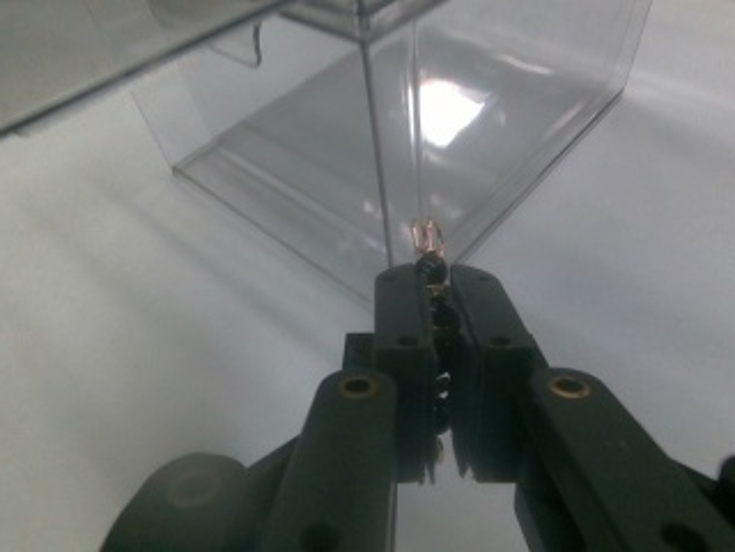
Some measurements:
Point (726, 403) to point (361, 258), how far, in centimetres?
13.7 centimetres
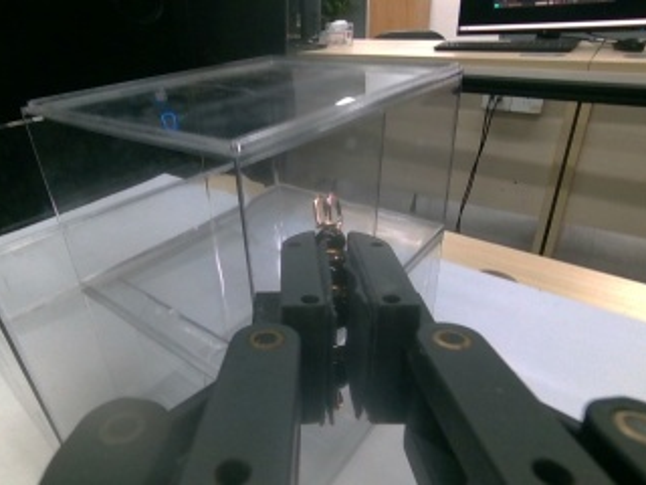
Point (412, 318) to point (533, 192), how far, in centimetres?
158.1 centimetres
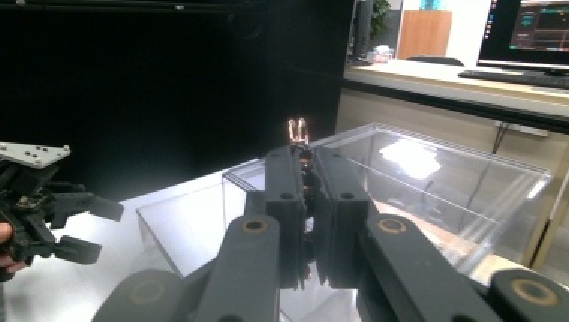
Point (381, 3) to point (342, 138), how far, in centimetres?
475.9 centimetres
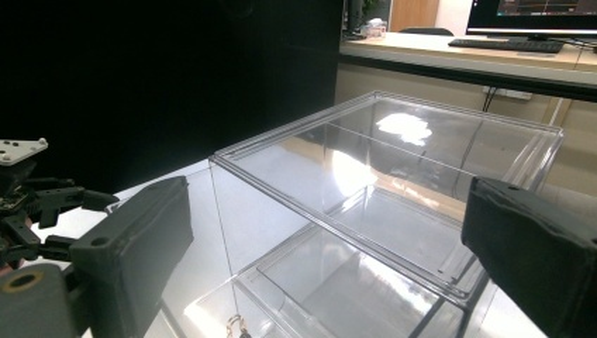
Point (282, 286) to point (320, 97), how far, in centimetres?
140.8 centimetres
